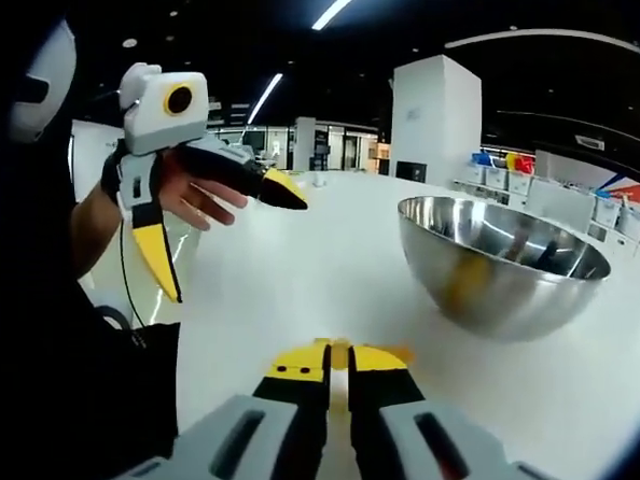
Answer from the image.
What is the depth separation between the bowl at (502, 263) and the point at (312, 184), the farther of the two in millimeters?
893 mm.
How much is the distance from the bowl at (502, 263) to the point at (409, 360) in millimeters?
96 mm.
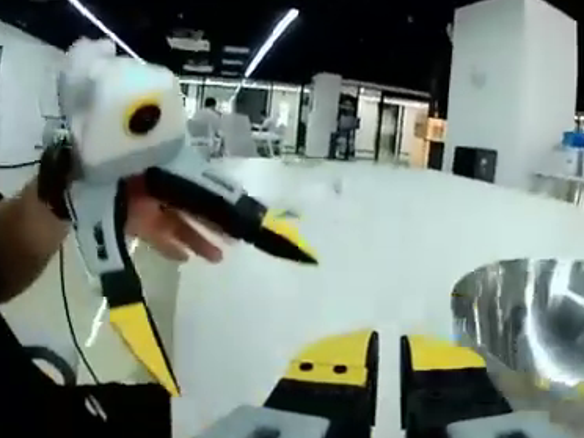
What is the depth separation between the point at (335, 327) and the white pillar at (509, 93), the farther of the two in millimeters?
1990 mm.
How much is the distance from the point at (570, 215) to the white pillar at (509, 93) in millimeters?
2238 mm.
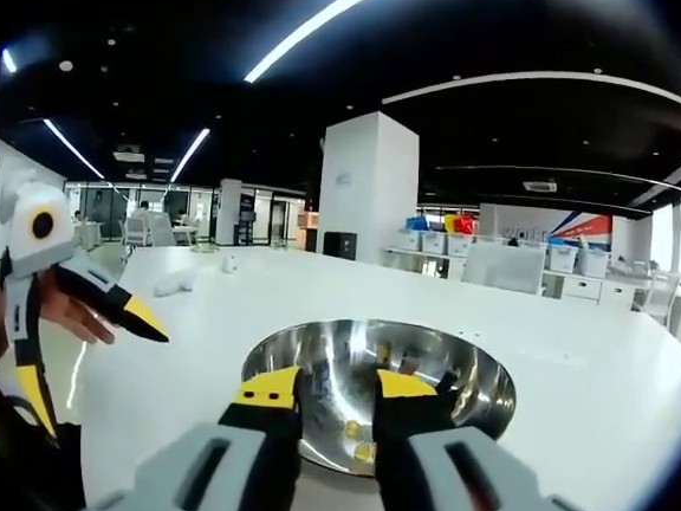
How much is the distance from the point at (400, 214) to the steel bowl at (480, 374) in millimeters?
3131 mm.
